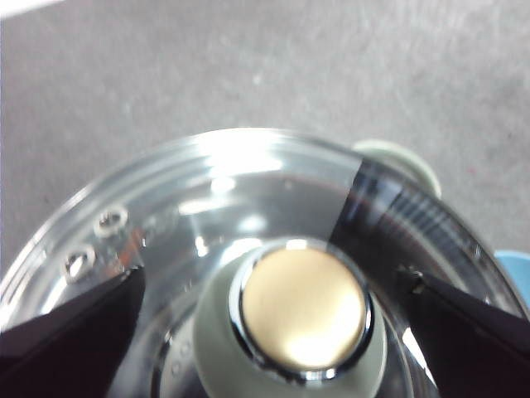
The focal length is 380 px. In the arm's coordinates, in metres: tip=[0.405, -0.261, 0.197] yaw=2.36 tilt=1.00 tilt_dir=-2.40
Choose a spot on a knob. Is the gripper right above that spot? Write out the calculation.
Knob: at (303, 311)
Spot straight below the gripper: (270, 275)
Gap right in the picture ≈ 0.010 m
Gap up in the picture ≈ -0.014 m
Picture right, in the arm's axes = (cos(yaw), sin(yaw)) = (cos(2.36), sin(2.36)) = (-0.710, 0.704)
Picture up, in the arm's axes = (-sin(yaw), cos(yaw)) = (-0.704, -0.710)
Move = gap right × picture right + gap up × picture up = 0.010 × (-0.710, 0.704) + (-0.014) × (-0.704, -0.710) = (0.003, 0.017) m
Target = tip + move = (0.405, -0.261) + (0.003, 0.017) = (0.408, -0.244) m
Distance to move = √(0.003² + 0.017²) = 0.017 m
Lined up (within 0.02 m)? 0.017 < 0.02, so yes
